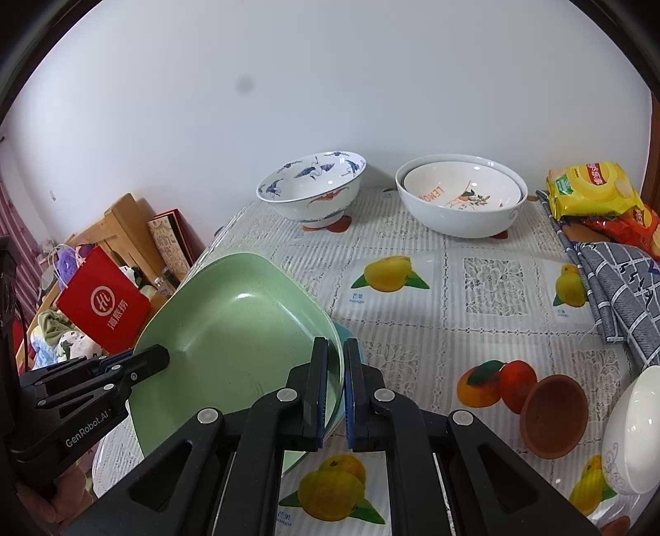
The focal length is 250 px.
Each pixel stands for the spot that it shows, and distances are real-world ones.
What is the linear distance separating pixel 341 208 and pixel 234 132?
1.048ft

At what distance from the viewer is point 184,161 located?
0.519 metres

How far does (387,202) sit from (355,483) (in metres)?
0.403

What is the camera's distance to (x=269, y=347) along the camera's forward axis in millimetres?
147

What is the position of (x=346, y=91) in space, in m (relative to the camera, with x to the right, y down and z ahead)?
(0.019, -0.324, 0.346)

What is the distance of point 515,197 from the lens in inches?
10.87

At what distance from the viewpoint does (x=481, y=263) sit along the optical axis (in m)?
0.271

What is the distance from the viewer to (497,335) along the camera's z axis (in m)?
0.211

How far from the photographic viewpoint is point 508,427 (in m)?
0.150

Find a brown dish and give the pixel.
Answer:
(554, 416)

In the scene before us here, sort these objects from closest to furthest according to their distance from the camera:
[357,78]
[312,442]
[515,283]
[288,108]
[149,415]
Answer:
[312,442] < [149,415] < [515,283] < [357,78] < [288,108]

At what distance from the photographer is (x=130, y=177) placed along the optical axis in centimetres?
59.1

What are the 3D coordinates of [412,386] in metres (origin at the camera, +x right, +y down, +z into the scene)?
(0.067, 0.092, 0.203)

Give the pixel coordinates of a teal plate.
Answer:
(350, 334)

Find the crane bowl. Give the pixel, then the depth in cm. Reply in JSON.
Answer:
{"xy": [313, 185], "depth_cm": 45.2}

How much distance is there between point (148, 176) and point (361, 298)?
29.53 inches

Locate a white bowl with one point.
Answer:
(461, 206)

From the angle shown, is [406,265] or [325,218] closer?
[406,265]

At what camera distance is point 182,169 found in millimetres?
539

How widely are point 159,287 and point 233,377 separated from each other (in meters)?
0.661

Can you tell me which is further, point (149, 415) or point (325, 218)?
point (325, 218)
